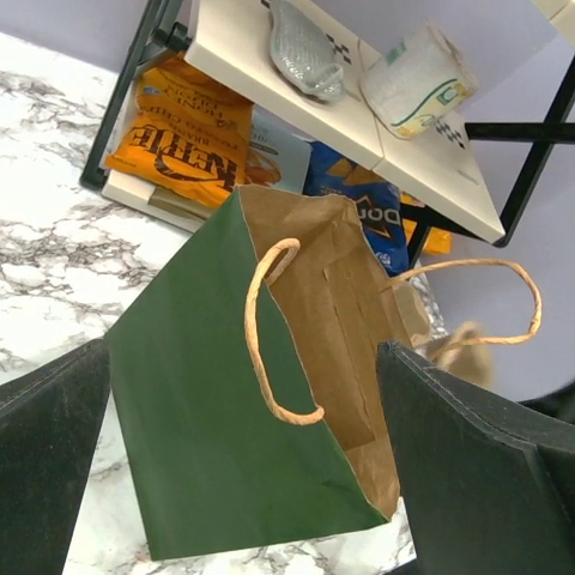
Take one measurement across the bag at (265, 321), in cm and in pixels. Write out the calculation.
Physical span ≈ 21.5 cm
Edges: (245, 186), (298, 540)
Span in pixels = √((298 - 245)² + (540 - 186)²) = 358 px
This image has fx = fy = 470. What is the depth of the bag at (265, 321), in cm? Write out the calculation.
Distance from the camera = focal length · physical span / span in pixels = 470 · 21.5 / 358 = 28.2 cm
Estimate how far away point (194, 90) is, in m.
0.66
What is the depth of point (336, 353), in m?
0.36
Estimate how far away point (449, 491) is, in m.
0.09
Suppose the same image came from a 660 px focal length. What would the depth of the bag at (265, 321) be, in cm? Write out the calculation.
Distance from the camera = focal length · physical span / span in pixels = 660 · 21.5 / 358 = 39.6 cm
